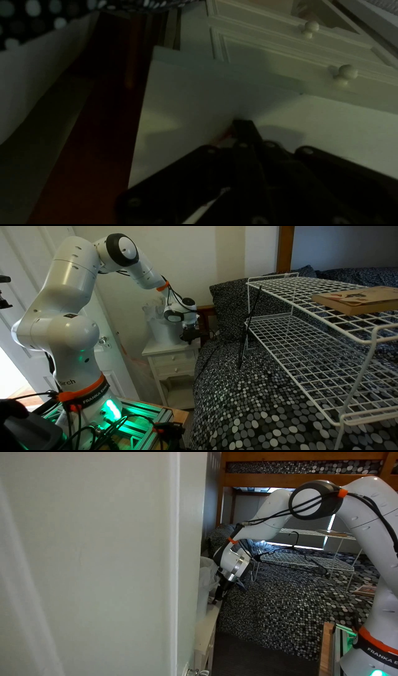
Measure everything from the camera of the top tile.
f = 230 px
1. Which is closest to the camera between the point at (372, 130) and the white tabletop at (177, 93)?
The white tabletop at (177, 93), by the look of it.
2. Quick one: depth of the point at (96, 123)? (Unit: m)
The point at (96, 123) sits about 0.276 metres away.
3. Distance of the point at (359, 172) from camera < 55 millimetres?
no
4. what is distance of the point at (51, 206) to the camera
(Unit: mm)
About 204 millimetres from the camera.
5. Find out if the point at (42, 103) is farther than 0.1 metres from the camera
yes
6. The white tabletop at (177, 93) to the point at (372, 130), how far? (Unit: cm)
About 15.9 centimetres, straight-line.
